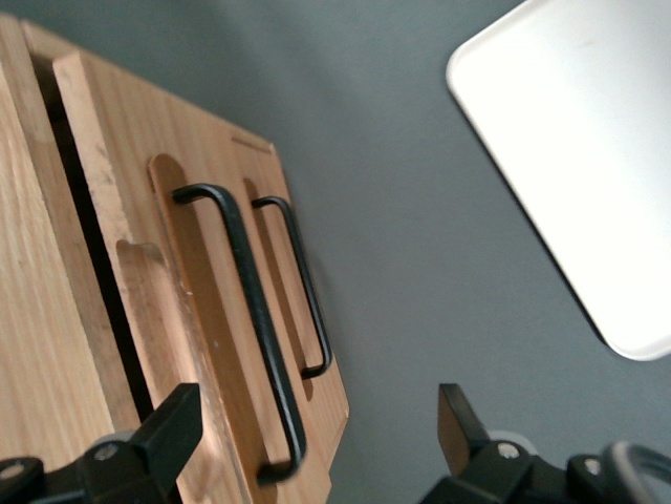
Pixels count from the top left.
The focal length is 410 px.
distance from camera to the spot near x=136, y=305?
About 7.5 inches.
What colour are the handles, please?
Black
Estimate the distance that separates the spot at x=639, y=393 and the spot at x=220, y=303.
About 17.9 inches.
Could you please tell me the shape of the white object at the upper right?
Rectangular with rounded corners
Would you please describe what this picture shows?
A wooden cabinet-like object with two black bar handles stands against a plain grey surface, with a flat white object at the upper right and dark gripper parts along the bottom edge.
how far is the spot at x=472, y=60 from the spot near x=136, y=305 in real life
About 16.4 inches.
